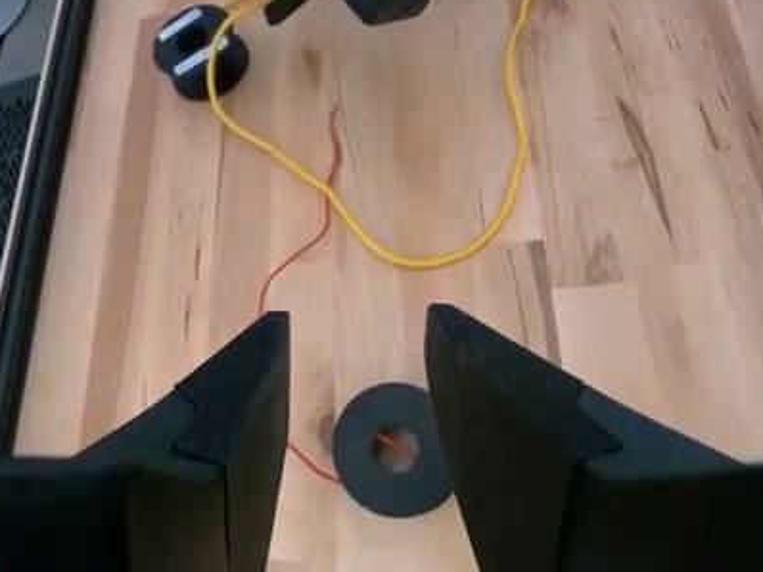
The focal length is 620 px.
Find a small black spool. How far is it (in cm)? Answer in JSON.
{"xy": [388, 409], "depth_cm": 33.0}
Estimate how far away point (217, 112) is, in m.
0.473
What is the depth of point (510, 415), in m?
0.071
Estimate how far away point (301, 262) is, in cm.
41.3
